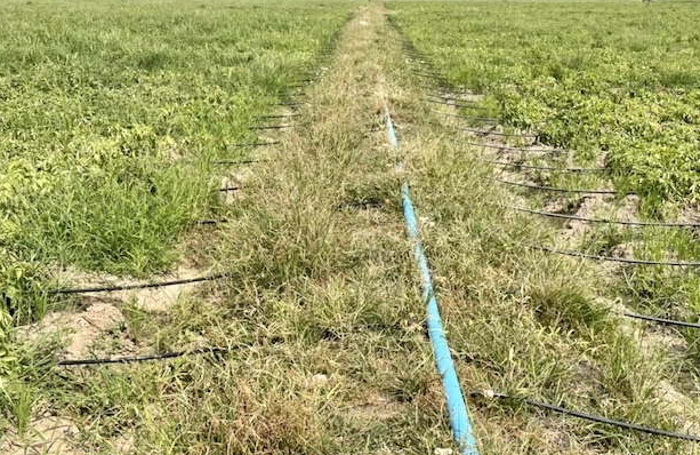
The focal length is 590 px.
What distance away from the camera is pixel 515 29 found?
2171 centimetres

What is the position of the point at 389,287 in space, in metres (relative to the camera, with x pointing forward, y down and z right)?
(3.30, 0.33, 0.23)

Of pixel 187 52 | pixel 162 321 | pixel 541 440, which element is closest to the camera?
pixel 541 440

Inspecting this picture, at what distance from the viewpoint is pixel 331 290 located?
3.19m

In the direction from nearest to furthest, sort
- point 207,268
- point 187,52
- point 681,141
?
point 207,268
point 681,141
point 187,52

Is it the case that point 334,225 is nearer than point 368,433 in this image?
No

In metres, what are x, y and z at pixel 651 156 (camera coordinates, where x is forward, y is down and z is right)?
(5.40, -0.67, 2.83)

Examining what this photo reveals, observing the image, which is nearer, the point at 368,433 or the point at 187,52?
the point at 368,433

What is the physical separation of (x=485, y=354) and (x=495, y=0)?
2813 inches

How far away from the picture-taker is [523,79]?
10.4m

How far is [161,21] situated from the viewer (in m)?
21.3

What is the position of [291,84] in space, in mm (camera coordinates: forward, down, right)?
(9944, -2417, -974)

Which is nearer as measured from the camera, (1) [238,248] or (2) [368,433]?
(2) [368,433]

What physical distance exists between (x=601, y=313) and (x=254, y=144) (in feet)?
14.1

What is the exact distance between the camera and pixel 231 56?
1209 cm

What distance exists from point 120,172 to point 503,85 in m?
7.36

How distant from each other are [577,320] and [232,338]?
1773mm

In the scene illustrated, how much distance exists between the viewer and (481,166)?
5.70 m

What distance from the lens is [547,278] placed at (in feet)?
10.8

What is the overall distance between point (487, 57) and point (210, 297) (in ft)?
38.1

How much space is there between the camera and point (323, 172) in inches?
198

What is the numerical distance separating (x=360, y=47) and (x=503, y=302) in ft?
44.0

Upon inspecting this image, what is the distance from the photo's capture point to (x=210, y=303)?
336cm
